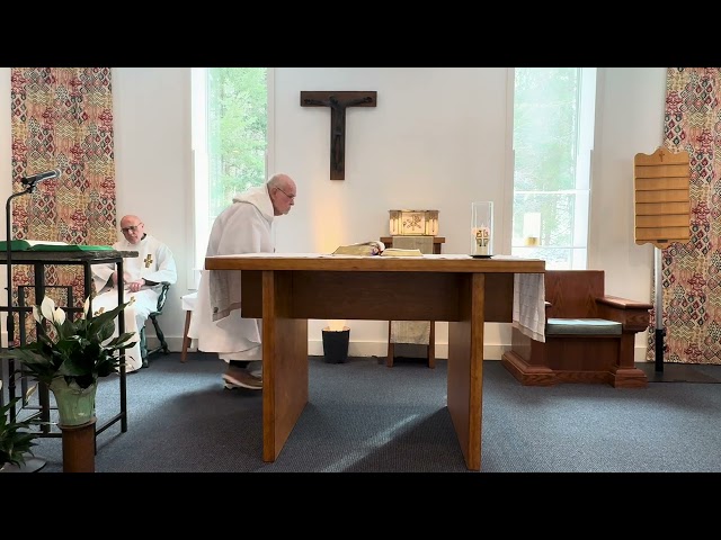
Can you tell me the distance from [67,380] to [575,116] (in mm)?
4663

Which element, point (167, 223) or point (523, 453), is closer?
point (523, 453)

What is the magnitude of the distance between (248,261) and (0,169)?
3.91m

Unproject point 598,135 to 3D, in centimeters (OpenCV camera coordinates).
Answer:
(221, -125, 431)

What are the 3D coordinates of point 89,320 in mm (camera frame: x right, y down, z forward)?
(-1168, 216, 2002)

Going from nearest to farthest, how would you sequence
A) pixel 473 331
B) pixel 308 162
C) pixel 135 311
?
pixel 473 331 → pixel 135 311 → pixel 308 162

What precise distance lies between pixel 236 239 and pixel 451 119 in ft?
7.78

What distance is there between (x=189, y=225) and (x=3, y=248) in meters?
2.34

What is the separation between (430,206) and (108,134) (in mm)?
3170

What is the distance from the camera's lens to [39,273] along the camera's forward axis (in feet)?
7.46

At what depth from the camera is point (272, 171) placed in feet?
14.6

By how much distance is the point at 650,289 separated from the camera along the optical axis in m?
4.34

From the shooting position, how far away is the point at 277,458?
2.27 meters

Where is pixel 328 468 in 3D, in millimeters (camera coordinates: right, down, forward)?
(-149, 926, 2162)

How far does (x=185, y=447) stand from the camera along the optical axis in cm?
240

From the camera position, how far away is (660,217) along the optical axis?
3.89 m

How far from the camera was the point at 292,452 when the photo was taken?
2.33m

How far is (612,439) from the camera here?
2.54 metres

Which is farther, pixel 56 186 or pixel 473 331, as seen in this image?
pixel 56 186

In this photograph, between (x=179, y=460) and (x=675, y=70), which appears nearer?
(x=179, y=460)

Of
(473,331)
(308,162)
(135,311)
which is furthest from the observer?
(308,162)

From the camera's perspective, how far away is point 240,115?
471 cm

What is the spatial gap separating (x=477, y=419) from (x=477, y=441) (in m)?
0.10
